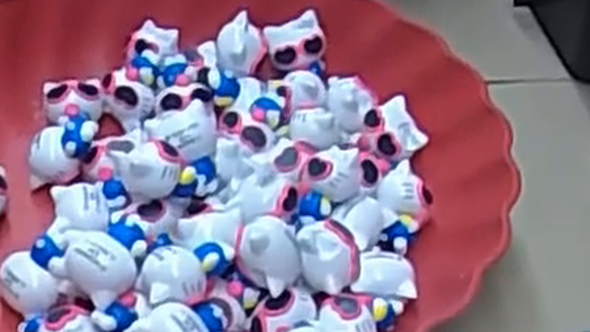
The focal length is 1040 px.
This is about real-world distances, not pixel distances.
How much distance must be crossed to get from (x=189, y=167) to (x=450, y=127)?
11.8 cm

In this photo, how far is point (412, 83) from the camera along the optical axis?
46.6 centimetres

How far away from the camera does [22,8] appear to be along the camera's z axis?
0.47 meters

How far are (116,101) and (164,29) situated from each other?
0.04 meters

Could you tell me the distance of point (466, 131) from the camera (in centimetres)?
43.7

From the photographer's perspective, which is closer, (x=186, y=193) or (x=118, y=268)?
(x=118, y=268)

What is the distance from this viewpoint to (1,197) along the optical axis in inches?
16.27

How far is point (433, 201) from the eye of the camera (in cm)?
42.9

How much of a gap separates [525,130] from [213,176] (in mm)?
196

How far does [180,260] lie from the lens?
0.36m

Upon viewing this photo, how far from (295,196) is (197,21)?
0.12 metres

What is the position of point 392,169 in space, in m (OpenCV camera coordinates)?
(0.040, 0.002, 0.427)

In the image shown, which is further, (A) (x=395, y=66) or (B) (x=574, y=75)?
(B) (x=574, y=75)

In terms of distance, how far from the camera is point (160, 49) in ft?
1.56

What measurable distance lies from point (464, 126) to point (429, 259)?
62mm

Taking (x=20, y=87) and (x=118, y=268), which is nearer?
(x=118, y=268)

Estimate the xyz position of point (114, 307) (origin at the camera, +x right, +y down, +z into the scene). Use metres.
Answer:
(-0.063, 0.049, 0.359)

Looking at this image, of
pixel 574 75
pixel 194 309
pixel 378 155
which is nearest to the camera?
pixel 194 309

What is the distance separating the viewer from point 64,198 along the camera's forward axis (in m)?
0.41

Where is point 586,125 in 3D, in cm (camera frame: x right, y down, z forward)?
(14.6, -2.0, 53.3)

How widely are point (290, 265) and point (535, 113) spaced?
0.708 ft

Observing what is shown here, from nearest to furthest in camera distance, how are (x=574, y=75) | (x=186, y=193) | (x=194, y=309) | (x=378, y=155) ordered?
(x=194, y=309), (x=186, y=193), (x=378, y=155), (x=574, y=75)

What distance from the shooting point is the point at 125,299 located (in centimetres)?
36.2
